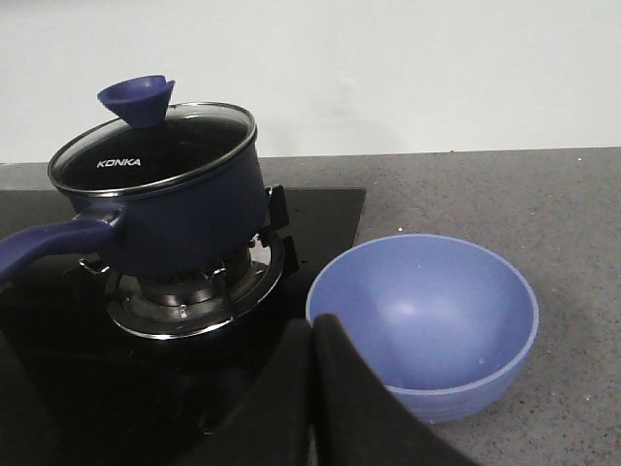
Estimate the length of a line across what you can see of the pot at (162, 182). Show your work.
Real span ≈ 16.7 cm
Opposite edges: (127, 82), (135, 275)
Apparent span = √((135 - 127)² + (275 - 82)²) = 193 px
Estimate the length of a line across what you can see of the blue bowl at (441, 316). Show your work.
Real span ≈ 14.6 cm
Opposite edges: (358, 246), (511, 382)
Apparent span = √((511 - 358)² + (382 - 246)²) = 205 px
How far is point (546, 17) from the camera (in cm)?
53.2
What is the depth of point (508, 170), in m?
0.582
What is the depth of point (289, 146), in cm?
69.6
